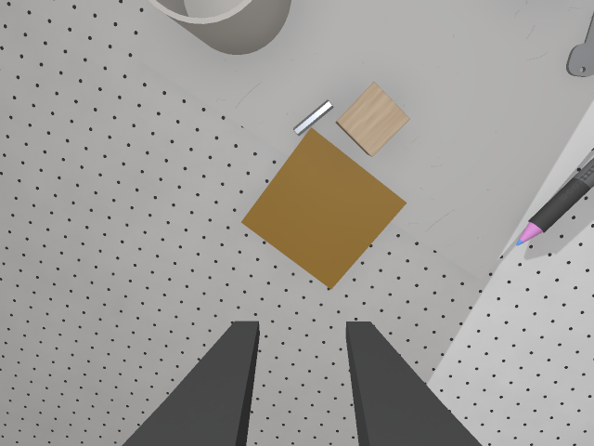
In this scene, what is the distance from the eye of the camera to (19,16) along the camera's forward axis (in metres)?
0.294

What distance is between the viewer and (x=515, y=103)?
0.277 metres

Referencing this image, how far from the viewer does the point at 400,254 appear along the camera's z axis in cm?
31.7

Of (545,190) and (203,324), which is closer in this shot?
(545,190)

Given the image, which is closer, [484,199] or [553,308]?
[484,199]

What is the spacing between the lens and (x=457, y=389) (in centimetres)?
34.5

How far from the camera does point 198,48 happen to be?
0.938 feet

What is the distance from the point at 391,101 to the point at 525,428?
342 mm

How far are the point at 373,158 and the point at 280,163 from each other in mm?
78

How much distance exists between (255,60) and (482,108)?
18.2 cm

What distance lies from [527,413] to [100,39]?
1.678 feet

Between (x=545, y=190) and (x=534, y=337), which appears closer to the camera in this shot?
(x=545, y=190)

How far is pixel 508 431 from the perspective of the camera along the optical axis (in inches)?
13.85

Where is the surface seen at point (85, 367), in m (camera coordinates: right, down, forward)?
(-0.221, 0.151, 0.374)

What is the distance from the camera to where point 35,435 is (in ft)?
1.322

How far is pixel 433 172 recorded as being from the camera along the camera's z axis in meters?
0.294

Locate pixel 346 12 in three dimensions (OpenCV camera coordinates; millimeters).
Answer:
(38, -159, 271)
